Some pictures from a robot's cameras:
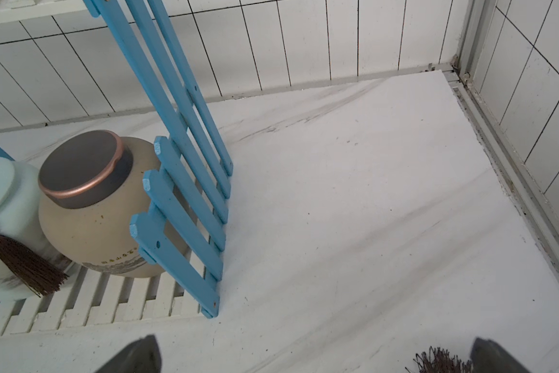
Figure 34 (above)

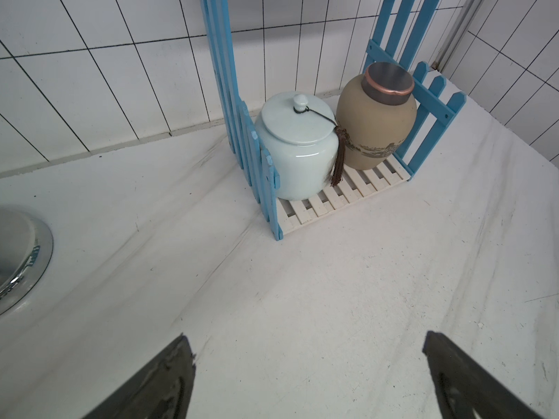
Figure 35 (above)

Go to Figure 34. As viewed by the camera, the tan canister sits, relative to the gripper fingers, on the left.
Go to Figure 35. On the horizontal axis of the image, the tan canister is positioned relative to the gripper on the right.
